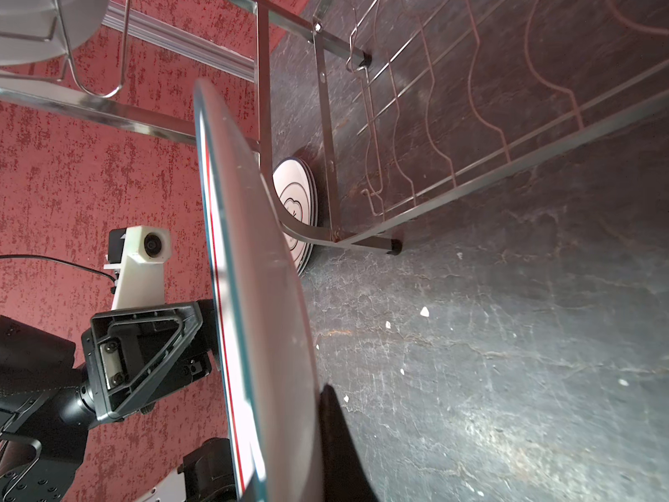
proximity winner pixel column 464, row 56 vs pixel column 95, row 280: pixel column 464, row 56
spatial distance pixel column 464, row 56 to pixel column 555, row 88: 9 cm
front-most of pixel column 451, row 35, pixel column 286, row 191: pixel column 451, row 35
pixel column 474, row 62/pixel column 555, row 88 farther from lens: pixel column 474, row 62
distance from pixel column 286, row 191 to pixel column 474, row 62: 32 cm
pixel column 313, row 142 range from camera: 46 cm
